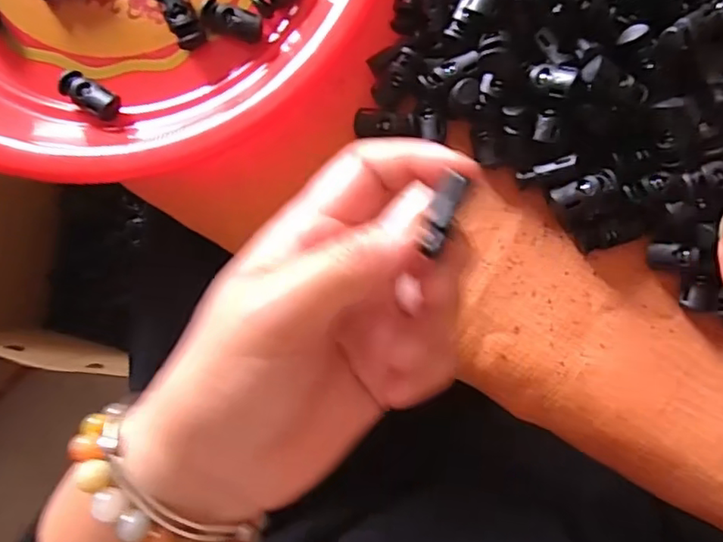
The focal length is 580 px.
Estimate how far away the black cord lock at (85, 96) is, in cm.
26.4
